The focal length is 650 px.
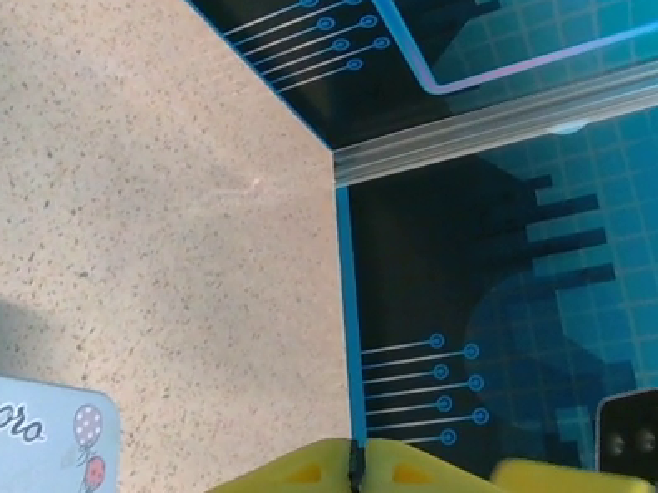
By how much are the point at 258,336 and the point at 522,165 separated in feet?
1.355

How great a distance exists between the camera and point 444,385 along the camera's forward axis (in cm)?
74.5

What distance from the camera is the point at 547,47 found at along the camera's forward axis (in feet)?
2.294

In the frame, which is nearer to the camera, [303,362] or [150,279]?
[150,279]

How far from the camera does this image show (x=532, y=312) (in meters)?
0.729

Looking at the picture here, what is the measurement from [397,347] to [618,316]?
25.3cm

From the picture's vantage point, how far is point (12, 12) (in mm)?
385

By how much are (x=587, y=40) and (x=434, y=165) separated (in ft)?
0.783

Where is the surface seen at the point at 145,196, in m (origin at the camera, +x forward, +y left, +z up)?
(0.463, 0.130, 0.035)

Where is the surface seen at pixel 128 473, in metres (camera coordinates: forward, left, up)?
(0.392, 0.120, -0.137)

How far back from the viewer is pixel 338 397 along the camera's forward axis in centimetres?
69.1

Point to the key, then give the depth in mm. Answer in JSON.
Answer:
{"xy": [354, 475], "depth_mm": 78}

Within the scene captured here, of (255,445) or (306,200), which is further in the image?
(306,200)

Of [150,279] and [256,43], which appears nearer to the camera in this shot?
[150,279]

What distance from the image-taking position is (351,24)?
0.651m

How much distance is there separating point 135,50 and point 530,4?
1.279 ft

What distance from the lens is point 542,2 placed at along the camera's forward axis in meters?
0.635

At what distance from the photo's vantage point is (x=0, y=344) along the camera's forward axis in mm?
331
